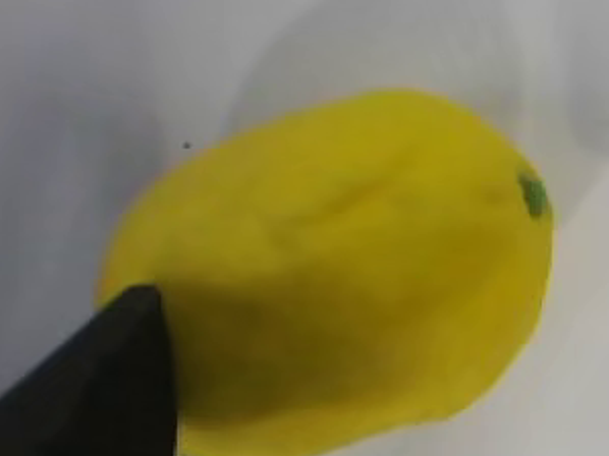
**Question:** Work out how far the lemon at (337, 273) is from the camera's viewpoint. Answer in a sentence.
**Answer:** I'd estimate 0.119m.

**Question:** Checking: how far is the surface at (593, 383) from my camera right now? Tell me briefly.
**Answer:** Approximately 0.156m.

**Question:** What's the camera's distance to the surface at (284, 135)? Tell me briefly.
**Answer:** 0.131m, roughly.

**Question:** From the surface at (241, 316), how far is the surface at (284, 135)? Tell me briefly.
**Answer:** Best guess: 0.025m.

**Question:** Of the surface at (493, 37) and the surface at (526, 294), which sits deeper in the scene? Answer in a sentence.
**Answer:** The surface at (493, 37) is the farther one.

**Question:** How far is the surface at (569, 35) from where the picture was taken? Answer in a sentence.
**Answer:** It's about 0.150m away.

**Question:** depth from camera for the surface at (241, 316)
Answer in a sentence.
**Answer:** The camera is 0.122m from the surface at (241, 316).

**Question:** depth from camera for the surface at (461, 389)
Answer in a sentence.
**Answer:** I'd say 0.132m.

